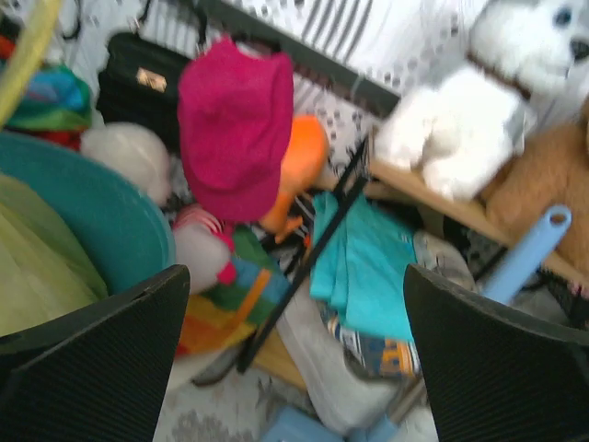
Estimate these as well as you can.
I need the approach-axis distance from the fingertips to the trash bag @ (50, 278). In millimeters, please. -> 41 mm from the fingertips.
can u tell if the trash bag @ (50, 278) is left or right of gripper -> Left!
